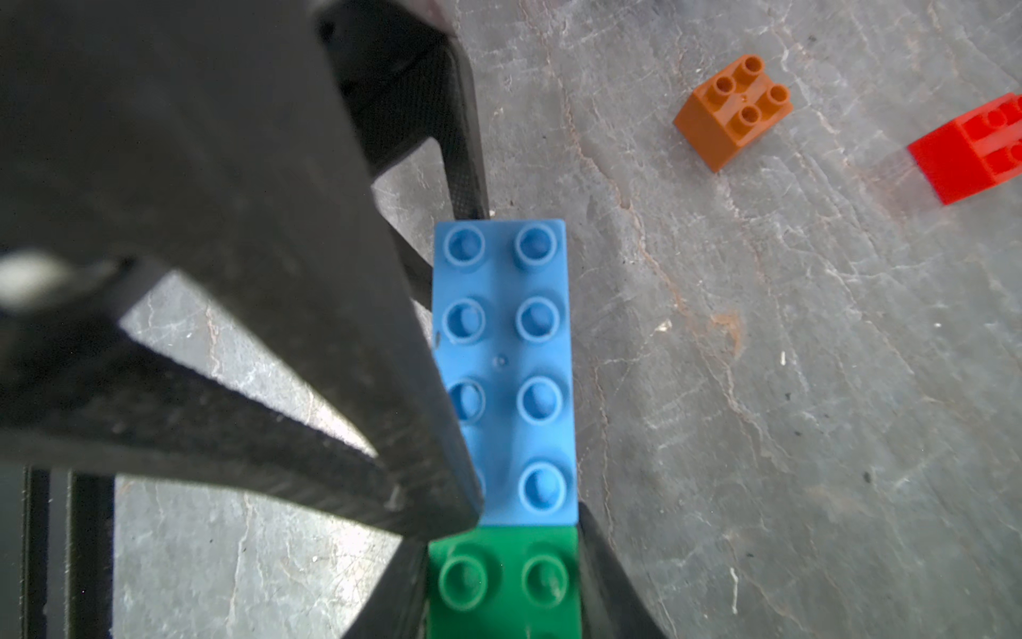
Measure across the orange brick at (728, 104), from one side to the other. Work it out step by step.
True size ≈ 3.1 cm
Opposite edges: (709, 80), (756, 138)
Size in the image = √((756 - 709)² + (138 - 80)²) = 75 px
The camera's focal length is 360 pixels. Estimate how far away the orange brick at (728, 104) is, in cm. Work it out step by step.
Distance from the camera = focal length · true size / size in the image = 360 · 3.1 / 75 = 14.9 cm
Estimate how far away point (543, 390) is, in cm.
7.8
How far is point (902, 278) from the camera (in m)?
0.162
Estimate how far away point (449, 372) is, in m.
0.079
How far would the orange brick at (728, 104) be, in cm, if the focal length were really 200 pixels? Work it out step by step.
Distance from the camera = focal length · true size / size in the image = 200 · 3.1 / 75 = 8.3 cm
